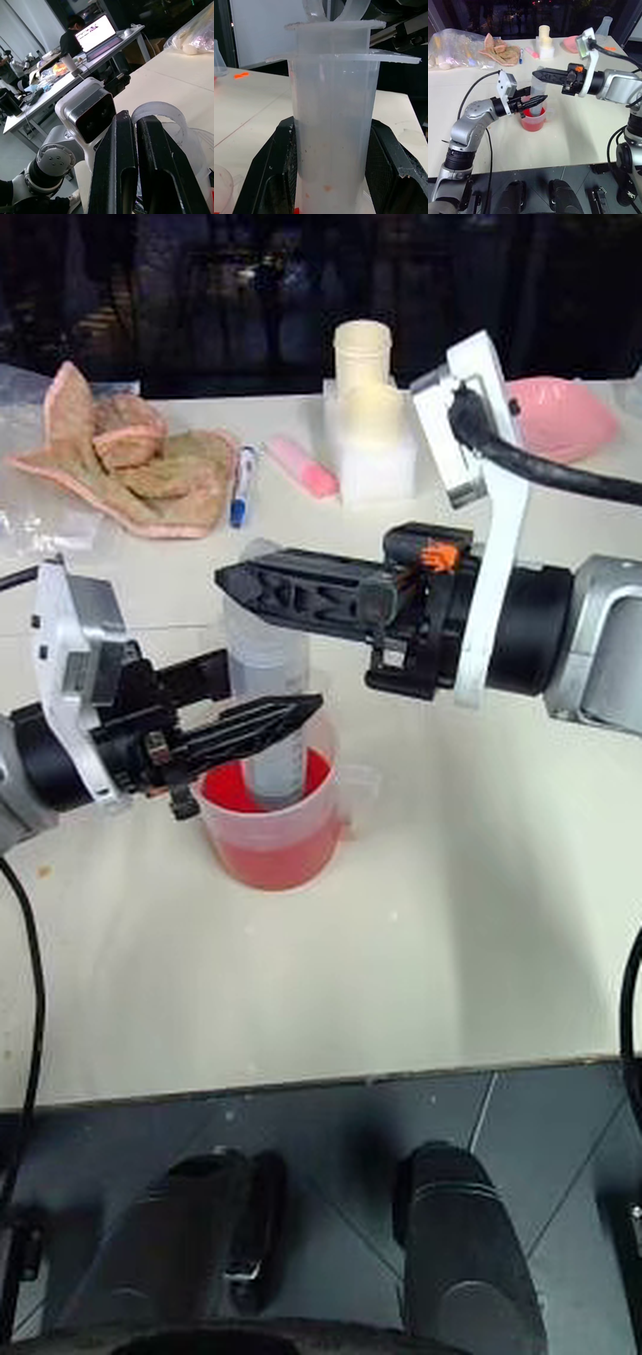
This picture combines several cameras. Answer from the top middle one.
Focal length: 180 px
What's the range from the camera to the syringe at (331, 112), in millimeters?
The camera is 68 millimeters from the syringe at (331, 112).
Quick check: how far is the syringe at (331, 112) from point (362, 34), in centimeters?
About 3.1 centimeters apart.
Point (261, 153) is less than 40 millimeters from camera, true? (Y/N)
N.
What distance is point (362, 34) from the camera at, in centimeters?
Roughly 6.6 centimeters.
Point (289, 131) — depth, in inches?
It's roughly 3.0 inches from the lens.
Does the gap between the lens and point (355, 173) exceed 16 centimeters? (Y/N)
N.
